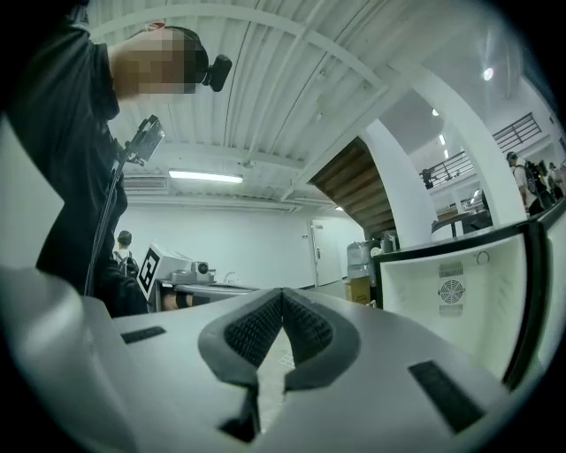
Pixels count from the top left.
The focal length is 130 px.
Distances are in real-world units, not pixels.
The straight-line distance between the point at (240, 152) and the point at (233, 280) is 2.56 m.
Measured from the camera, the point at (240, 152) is 1.92 m away.
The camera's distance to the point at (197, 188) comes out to 2.81 m.
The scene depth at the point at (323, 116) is 1.40 m.
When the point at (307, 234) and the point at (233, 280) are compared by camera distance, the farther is the point at (307, 234).
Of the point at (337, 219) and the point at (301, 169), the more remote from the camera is the point at (337, 219).
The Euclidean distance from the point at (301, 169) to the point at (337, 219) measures 3.11 m.
